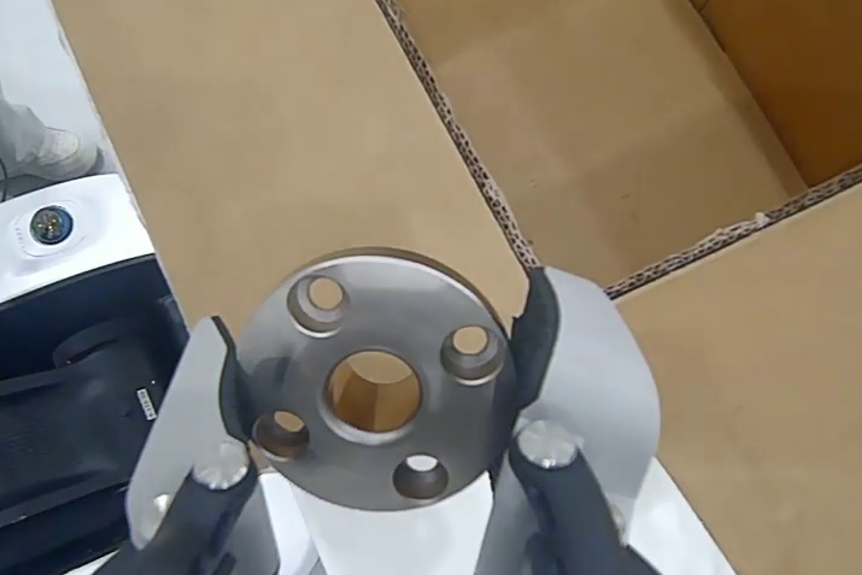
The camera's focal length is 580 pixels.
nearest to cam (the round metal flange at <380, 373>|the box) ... The round metal flange
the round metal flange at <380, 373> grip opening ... 5.2 cm
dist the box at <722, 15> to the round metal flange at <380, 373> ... 39.1 cm
